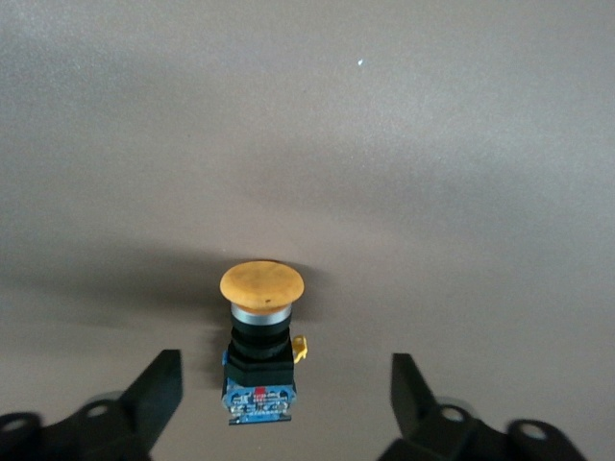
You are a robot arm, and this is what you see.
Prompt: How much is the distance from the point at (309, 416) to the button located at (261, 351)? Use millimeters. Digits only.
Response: 80

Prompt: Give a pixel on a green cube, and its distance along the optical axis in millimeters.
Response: Green cube not visible

